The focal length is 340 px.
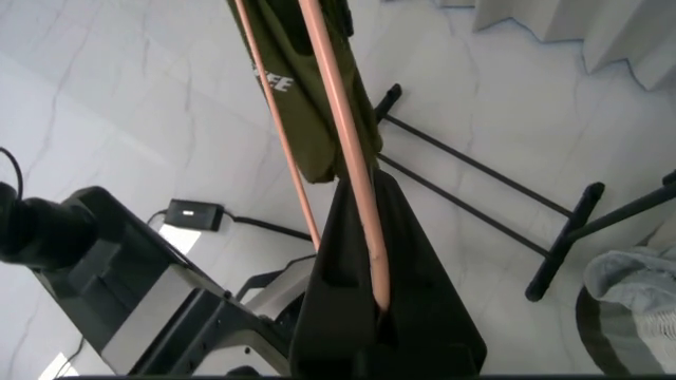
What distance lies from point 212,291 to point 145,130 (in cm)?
132.1

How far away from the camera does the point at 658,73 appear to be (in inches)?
40.09

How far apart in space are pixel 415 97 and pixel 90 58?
1676mm

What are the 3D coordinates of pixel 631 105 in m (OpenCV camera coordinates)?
(0.957, -0.276, 1.077)

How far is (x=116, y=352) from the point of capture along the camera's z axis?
419mm

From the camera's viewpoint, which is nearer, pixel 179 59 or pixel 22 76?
pixel 179 59

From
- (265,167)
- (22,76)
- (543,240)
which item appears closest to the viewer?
(543,240)

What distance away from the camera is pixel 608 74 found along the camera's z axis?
44.14 inches

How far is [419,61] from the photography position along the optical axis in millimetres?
1304

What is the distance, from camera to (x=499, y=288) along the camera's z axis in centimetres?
99.4

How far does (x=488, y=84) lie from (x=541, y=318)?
786mm

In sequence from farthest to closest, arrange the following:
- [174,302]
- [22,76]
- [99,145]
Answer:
[22,76]
[99,145]
[174,302]

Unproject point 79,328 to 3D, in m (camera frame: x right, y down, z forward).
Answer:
(-0.337, 0.183, 0.446)

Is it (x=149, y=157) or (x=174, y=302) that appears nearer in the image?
(x=174, y=302)

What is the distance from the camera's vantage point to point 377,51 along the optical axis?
53.76 inches

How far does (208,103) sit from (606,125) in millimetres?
1480

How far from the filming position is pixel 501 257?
102.0 cm

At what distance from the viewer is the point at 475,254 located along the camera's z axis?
3.405ft

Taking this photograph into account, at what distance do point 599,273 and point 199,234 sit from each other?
1.187 m

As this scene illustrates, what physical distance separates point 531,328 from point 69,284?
106.7 cm

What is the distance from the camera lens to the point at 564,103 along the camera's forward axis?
1.127 metres

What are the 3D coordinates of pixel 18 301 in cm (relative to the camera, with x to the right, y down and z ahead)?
(-125.6, 44.1, 134.1)

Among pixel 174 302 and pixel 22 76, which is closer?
pixel 174 302
